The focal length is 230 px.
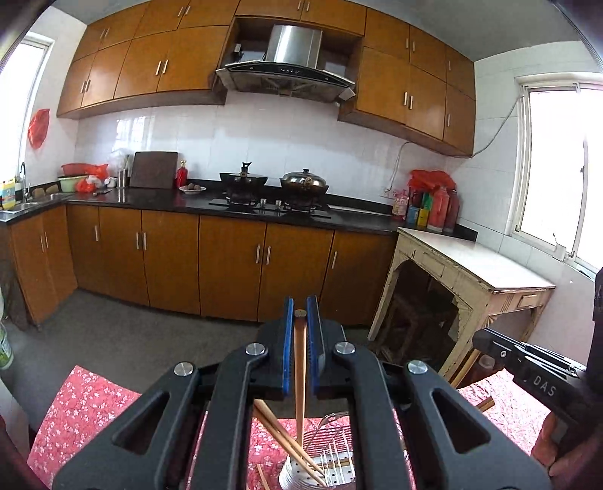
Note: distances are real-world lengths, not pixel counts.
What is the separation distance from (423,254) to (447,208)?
80.7 centimetres

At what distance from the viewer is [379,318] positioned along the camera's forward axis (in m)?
1.429

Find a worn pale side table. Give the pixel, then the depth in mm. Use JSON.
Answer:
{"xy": [471, 271], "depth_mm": 691}

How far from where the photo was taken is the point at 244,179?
1.283m

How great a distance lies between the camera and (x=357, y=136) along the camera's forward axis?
65.67 inches

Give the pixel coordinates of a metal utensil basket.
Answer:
(331, 467)

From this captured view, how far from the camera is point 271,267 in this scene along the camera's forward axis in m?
1.318

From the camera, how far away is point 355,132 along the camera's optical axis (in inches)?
65.29

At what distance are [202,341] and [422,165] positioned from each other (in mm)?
2193

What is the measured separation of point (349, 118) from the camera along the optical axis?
1488 millimetres

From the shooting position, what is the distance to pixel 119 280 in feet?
3.989

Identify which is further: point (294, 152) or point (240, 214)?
point (294, 152)

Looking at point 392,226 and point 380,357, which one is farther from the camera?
point 392,226

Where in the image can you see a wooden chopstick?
[300, 376]

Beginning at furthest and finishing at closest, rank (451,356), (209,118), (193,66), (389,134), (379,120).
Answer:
(389,134) → (209,118) → (379,120) → (193,66) → (451,356)

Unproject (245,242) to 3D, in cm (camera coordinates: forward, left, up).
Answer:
(124.8, 30.2, 1.2)

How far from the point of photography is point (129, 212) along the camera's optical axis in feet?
3.565

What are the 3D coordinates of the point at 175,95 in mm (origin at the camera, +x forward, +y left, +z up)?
(1154, 839, 1003)

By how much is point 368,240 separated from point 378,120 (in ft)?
2.767

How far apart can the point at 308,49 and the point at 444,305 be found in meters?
1.828
